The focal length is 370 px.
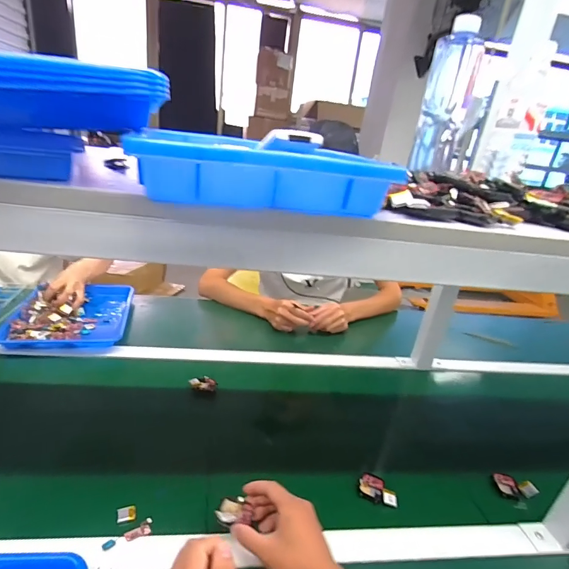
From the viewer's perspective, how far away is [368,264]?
36.39 inches

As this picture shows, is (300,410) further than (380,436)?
Yes

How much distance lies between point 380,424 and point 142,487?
713 mm

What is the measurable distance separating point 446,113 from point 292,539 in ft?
1.942

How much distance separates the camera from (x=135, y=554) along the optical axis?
0.417 m

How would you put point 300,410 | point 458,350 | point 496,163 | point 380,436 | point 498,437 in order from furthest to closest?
1. point 458,350
2. point 300,410
3. point 380,436
4. point 498,437
5. point 496,163

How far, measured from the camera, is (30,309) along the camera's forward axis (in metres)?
0.828

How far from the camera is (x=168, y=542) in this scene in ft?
1.435

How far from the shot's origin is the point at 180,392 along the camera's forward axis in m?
0.688

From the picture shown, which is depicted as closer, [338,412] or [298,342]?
[298,342]

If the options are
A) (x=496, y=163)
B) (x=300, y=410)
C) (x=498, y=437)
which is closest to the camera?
(x=496, y=163)

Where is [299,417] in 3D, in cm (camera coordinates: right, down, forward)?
(4.7, 42.3, 115.9)

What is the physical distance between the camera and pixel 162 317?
3.313ft

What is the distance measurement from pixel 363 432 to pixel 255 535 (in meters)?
0.725

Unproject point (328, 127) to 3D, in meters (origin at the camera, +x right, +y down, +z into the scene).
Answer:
(0.108, -0.390, 0.973)

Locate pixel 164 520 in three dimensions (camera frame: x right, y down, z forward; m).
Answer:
(-0.157, 0.310, 0.465)

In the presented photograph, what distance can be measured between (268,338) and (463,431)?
0.540 meters

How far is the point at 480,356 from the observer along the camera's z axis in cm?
142.4

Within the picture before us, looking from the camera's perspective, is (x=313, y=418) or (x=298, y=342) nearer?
(x=298, y=342)

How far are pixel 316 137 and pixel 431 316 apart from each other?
0.596 m

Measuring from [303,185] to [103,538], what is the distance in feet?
1.533

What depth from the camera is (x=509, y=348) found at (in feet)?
4.449

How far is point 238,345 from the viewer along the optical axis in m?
0.982
